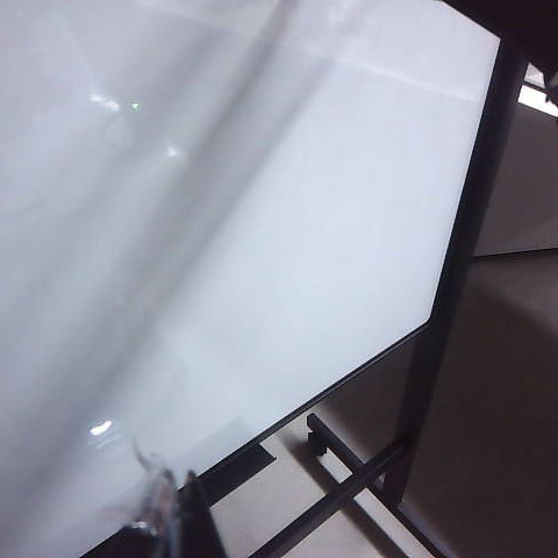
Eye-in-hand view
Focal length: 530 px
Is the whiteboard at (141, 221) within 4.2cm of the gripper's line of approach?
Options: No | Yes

No

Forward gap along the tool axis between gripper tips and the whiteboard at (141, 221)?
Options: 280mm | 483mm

280mm

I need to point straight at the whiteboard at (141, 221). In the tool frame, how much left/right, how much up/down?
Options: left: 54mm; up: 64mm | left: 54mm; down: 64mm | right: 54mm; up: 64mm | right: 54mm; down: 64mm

left: 54mm; down: 64mm

